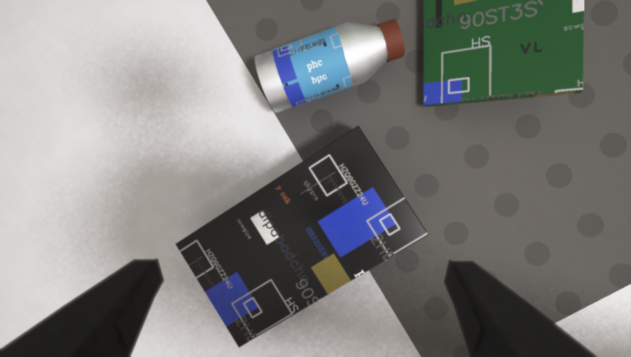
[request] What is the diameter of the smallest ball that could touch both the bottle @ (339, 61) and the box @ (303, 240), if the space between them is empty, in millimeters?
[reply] 33
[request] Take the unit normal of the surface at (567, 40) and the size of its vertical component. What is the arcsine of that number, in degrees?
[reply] 67
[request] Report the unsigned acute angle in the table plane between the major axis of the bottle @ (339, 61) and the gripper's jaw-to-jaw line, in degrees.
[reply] 18
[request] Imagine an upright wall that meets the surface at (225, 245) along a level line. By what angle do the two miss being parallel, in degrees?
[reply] 90
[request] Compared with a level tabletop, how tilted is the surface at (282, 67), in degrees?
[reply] 3
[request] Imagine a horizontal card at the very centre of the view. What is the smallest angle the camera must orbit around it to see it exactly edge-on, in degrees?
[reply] 84
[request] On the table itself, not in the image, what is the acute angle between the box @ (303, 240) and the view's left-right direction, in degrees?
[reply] 33
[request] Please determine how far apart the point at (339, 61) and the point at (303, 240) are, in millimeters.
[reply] 140
